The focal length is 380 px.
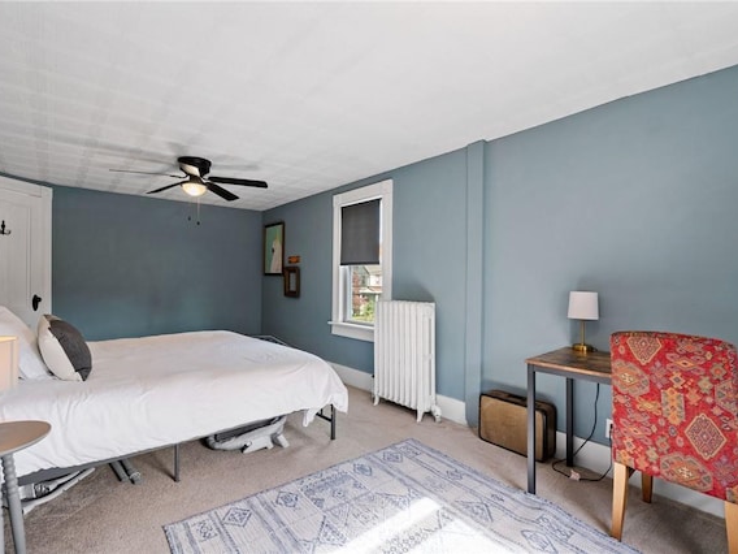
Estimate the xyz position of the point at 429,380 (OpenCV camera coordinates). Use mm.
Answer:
(546, 940, 3504)

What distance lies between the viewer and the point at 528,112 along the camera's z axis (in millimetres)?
2669

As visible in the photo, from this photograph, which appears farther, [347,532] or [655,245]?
[655,245]

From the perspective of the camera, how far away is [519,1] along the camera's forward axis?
5.23 ft

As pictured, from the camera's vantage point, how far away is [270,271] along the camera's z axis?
603cm

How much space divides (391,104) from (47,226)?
445 cm

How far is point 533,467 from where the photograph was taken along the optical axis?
7.61 feet

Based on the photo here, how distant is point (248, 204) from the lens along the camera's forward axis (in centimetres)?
568

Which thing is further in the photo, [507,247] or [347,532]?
[507,247]

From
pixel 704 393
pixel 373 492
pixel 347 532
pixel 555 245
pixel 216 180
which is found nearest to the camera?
pixel 704 393

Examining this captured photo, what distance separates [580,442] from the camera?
268 cm

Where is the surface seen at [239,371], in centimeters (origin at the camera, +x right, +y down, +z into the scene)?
(-86, 62, 250)

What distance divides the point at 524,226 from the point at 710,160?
111cm

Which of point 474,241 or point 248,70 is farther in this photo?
point 474,241

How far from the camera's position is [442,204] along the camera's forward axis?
357 centimetres

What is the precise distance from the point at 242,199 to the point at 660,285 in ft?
15.6

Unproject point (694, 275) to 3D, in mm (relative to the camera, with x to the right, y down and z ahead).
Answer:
(1850, -12, 2231)

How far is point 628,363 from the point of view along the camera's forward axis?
1.79m

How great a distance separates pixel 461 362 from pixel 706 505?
1.71m

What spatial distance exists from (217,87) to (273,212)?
12.2 ft

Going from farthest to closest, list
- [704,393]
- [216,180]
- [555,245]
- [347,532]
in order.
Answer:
[216,180], [555,245], [347,532], [704,393]

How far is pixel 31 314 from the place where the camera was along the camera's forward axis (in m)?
4.29

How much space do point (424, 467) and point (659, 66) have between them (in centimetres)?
275
